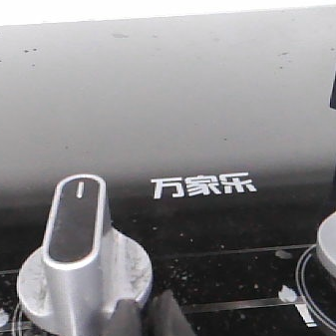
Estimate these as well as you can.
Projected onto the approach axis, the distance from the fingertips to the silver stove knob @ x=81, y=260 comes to 0.022 meters.
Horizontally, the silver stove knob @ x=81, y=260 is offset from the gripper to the left.
